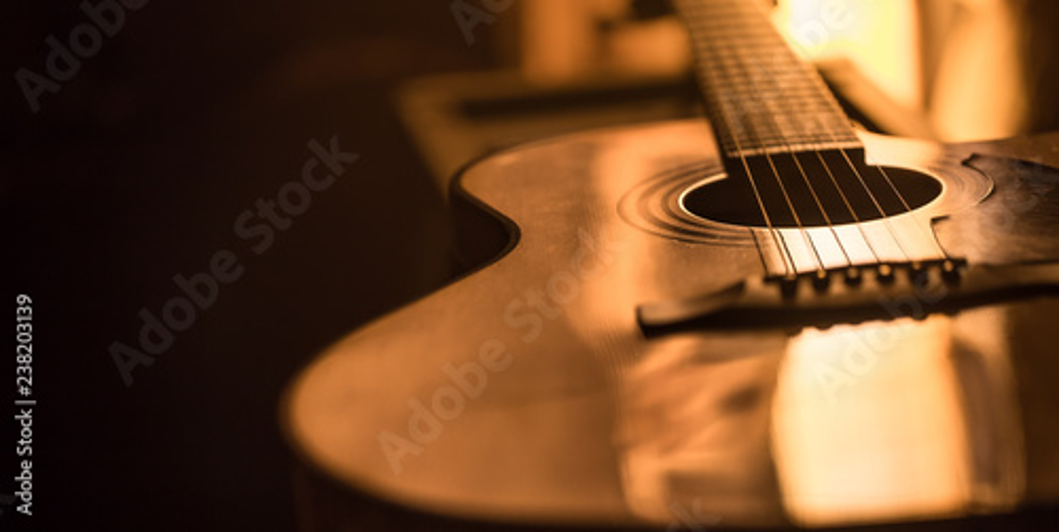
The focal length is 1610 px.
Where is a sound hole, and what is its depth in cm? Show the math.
Location: (810, 191)
Opposite edges: (685, 196), (939, 187)
Size in the image = √((939 − 685)² + (196 − 187)²) = 254 px
True size ≈ 10.0 cm
Distance = focal length × true size / size in the image = 1610 × 10.0 / 254 = 63.4 cm
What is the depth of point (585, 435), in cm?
45.0
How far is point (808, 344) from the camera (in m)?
0.490
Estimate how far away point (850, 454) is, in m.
0.434
